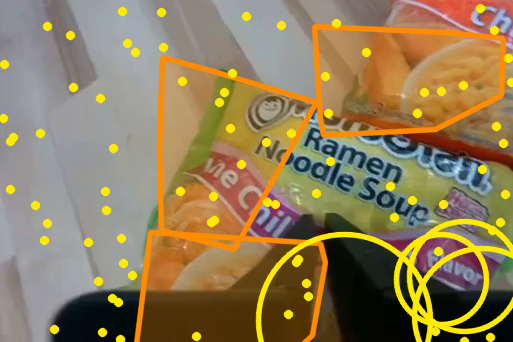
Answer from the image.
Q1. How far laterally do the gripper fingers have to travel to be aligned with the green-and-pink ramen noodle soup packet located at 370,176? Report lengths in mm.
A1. right by 16 mm

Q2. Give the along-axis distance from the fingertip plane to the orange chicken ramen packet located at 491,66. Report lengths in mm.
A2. 26 mm

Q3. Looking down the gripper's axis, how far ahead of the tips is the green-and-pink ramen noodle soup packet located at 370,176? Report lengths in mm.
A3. 5 mm

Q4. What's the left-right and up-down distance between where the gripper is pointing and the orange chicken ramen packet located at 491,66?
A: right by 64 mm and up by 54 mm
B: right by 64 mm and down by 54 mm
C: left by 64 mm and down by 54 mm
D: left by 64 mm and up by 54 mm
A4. A: right by 64 mm and up by 54 mm

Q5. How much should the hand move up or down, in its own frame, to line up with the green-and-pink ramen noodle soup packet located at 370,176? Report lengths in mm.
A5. up by 18 mm

